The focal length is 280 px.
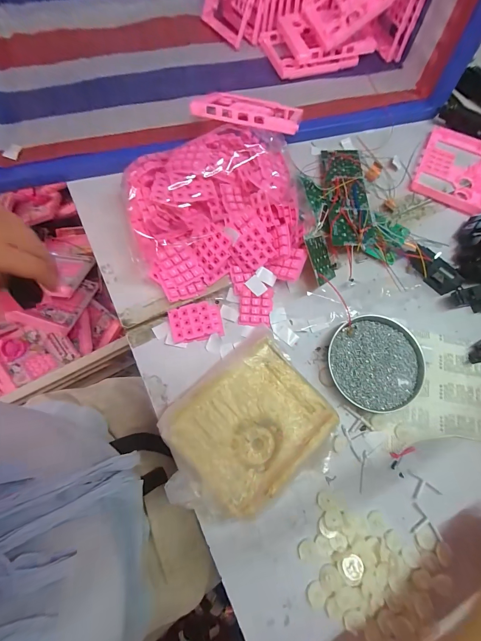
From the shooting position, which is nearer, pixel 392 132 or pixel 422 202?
pixel 422 202

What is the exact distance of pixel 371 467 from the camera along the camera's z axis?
34.3 centimetres

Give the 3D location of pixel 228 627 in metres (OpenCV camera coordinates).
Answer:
(-0.022, 0.646, 0.547)

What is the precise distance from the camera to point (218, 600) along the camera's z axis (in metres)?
0.560

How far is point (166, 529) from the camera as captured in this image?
370 mm

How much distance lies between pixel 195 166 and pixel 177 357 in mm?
266

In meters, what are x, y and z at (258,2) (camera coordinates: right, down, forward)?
(0.038, -0.572, 0.541)

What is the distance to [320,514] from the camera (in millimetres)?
327

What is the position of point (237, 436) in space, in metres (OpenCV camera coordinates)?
(-0.001, 0.151, 0.346)

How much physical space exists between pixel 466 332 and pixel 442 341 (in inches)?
1.80

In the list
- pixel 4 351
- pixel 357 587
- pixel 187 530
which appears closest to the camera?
pixel 357 587

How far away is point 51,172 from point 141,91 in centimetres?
22.6

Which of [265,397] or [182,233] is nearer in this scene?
[265,397]

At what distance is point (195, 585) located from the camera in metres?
0.373

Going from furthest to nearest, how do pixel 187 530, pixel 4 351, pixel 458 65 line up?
pixel 4 351, pixel 458 65, pixel 187 530

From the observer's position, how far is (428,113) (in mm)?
545

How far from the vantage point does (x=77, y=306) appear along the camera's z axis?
72.4cm

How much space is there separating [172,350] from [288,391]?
177mm

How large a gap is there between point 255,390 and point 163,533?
0.229m

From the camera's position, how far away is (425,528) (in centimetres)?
31.8

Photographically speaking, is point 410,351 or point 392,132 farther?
point 392,132

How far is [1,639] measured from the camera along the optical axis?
168mm

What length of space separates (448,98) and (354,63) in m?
0.195
